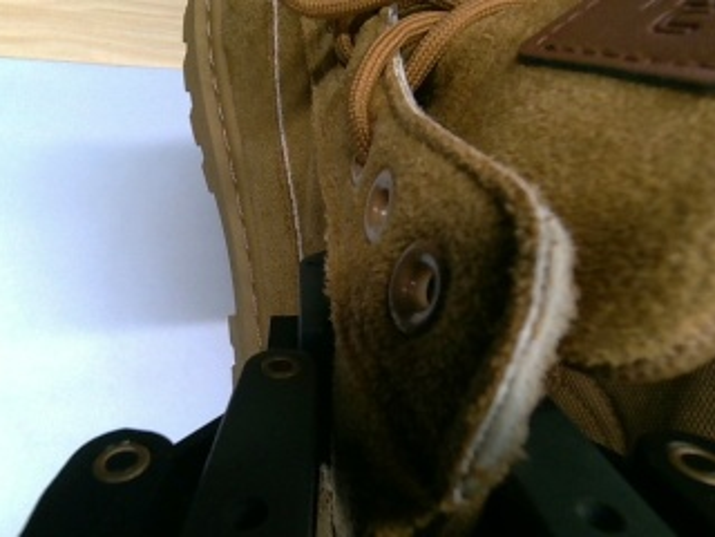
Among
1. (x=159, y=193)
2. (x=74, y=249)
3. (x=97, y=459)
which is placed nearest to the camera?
(x=97, y=459)

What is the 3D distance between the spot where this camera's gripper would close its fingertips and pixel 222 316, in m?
0.26

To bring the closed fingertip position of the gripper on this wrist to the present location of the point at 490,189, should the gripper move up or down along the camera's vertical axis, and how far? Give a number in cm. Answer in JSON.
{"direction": "up", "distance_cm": 1.8}

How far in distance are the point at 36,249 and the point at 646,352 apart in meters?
0.36

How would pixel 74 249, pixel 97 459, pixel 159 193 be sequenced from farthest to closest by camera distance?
1. pixel 159 193
2. pixel 74 249
3. pixel 97 459

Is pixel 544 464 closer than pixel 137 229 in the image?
Yes

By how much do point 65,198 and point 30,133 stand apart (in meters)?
0.05

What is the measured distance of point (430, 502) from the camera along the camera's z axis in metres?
0.06

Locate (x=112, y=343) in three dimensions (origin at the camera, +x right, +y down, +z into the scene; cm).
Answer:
(-17.2, 5.3, 32.5)

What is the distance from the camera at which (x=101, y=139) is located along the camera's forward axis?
0.33 meters

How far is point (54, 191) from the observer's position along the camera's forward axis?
1.042ft

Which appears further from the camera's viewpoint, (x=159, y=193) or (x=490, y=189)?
(x=159, y=193)

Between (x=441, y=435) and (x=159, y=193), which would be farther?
(x=159, y=193)

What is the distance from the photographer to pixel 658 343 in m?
0.05

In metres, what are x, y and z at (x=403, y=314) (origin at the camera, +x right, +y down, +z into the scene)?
(0.006, 0.006, 0.068)

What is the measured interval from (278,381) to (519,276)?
0.132ft

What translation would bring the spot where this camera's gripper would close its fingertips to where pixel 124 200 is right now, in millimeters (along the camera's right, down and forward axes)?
(-167, -57, 221)

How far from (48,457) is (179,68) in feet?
0.99

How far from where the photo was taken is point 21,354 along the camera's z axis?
0.30 m

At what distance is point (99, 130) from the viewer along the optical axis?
13.09 inches

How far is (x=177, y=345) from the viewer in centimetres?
34.1

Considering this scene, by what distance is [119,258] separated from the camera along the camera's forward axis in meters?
0.33

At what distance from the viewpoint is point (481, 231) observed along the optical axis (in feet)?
0.20

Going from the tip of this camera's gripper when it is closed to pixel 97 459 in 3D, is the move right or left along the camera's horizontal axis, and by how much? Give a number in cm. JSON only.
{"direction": "left", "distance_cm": 3.3}

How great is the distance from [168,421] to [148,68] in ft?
0.86

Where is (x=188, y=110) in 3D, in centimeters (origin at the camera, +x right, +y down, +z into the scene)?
(-12.9, -12.0, 35.9)
